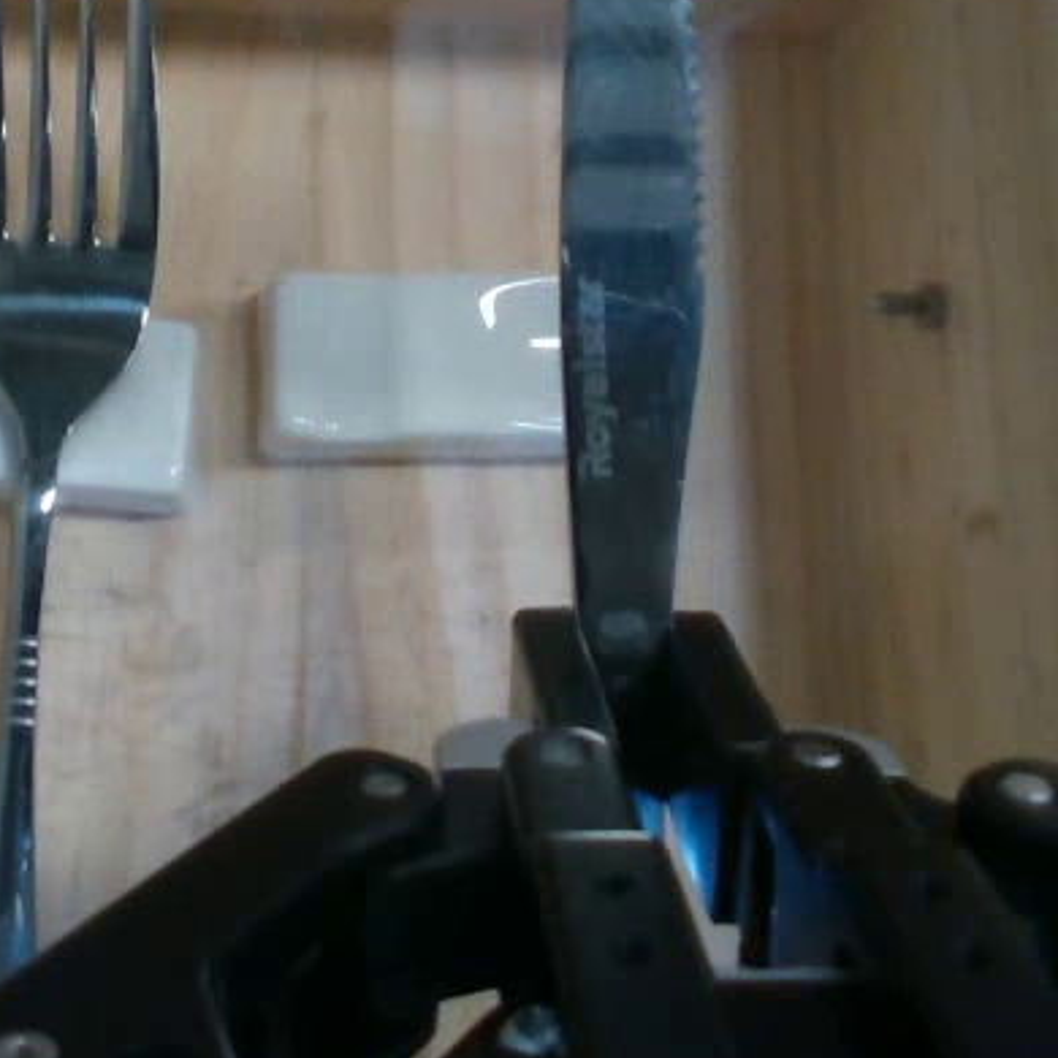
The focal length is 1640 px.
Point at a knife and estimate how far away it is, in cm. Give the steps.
Location: (633, 158)
Edge pixels: (562, 233), (698, 233)
Size in the image = 698 - 562 = 136 px
Physical size ≈ 1.4 cm
Depth = focal length × physical size / size in the image = 1640 × 1.4 / 136 = 16.9 cm
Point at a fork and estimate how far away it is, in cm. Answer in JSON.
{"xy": [55, 302], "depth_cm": 28.3}
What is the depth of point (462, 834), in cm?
13.5
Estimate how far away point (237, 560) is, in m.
0.299
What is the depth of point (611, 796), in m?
0.130
